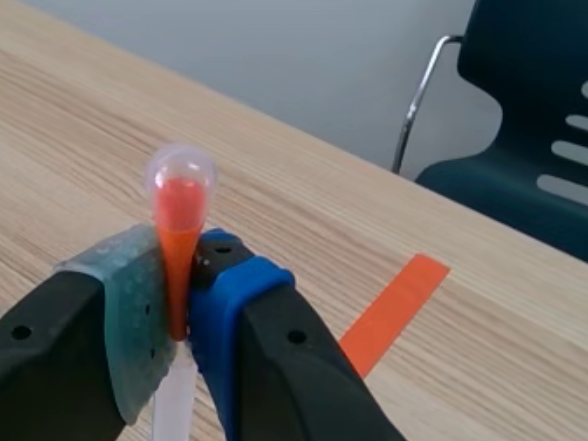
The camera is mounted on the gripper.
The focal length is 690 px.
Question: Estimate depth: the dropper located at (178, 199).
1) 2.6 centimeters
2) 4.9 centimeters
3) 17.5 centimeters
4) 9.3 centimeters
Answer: 4) 9.3 centimeters

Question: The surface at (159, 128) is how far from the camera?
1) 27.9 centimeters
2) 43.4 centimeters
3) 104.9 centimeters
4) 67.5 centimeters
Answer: 2) 43.4 centimeters

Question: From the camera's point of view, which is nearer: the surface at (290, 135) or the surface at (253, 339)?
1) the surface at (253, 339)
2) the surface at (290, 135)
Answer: 1) the surface at (253, 339)

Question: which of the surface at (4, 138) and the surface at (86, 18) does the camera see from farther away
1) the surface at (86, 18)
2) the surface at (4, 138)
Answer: 1) the surface at (86, 18)

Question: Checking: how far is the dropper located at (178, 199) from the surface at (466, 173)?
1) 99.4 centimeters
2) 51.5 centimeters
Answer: 1) 99.4 centimeters

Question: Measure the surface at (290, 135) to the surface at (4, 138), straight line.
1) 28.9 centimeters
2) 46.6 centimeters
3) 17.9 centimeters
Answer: 3) 17.9 centimeters

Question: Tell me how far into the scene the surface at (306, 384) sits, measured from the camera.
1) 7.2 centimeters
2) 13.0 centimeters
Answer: 1) 7.2 centimeters

